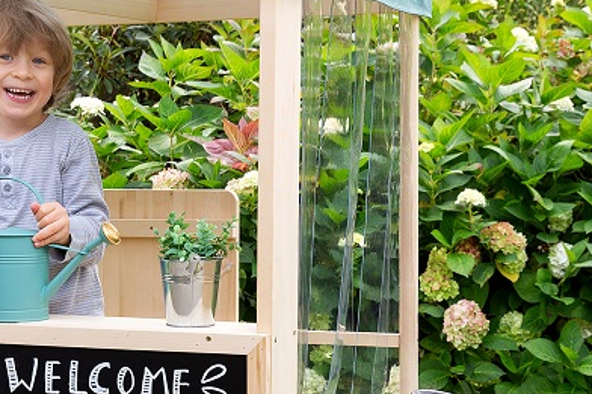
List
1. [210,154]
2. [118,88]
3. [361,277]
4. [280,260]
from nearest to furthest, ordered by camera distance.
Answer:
[280,260], [361,277], [210,154], [118,88]

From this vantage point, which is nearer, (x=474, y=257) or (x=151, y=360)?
(x=151, y=360)

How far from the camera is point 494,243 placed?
5.97 metres

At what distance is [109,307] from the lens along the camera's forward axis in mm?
4814

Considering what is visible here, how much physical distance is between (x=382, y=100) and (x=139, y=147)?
2292 mm

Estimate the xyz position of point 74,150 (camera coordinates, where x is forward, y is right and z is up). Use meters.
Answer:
(3.71, -0.60, 0.13)

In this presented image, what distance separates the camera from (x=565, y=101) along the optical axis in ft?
20.1

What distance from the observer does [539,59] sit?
6.48 m

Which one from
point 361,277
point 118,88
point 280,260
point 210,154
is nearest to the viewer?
point 280,260

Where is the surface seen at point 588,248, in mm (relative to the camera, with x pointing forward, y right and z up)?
(5996, 1255, -225)

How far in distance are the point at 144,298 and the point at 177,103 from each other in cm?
191

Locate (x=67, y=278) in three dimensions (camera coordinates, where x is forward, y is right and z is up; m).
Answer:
(3.52, -0.60, -0.21)

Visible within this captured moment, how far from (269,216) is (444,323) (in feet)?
9.69

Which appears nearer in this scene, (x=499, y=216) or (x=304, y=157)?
(x=304, y=157)

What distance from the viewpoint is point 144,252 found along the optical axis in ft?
15.6

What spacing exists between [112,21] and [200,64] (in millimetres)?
1796

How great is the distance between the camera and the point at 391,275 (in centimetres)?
420

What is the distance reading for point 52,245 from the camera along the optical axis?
3.48 meters

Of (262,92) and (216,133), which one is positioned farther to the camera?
(216,133)

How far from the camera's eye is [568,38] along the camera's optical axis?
6594 millimetres

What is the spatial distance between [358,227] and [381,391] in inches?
20.3

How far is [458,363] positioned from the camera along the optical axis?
20.1 ft

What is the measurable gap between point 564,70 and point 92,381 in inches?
149
